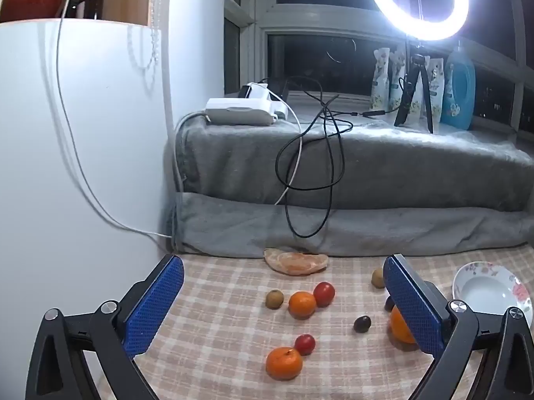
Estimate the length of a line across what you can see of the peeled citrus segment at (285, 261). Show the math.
Actual size ≈ 9.9 cm
Edges: (264, 259), (325, 267)
Size in pixels = √((325 - 264)² + (267 - 259)²) = 62 px
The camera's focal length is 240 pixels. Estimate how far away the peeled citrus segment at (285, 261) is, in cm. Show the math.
Distance from the camera = focal length × actual size / size in pixels = 240 × 9.9 / 62 = 38.3 cm
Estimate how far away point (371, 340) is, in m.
0.251
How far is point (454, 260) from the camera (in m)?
0.364
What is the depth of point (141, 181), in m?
0.327
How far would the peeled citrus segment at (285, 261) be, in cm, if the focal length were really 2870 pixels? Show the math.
Distance from the camera = focal length × actual size / size in pixels = 2870 × 9.9 / 62 = 458.3 cm
